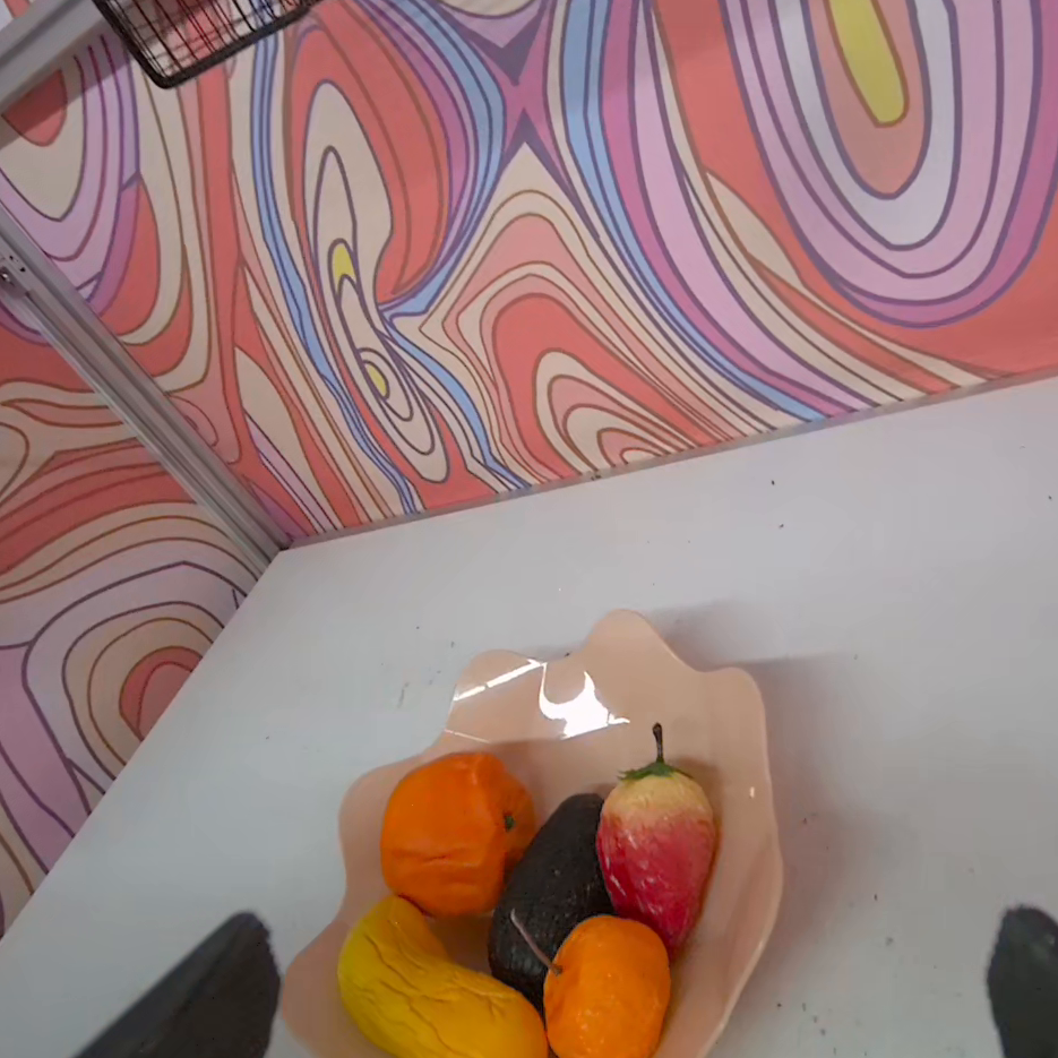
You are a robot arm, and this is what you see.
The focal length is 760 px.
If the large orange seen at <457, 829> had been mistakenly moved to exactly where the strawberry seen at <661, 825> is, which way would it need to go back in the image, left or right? left
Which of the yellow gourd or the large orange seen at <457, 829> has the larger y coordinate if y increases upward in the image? the large orange
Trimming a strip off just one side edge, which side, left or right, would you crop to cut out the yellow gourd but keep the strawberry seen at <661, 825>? left
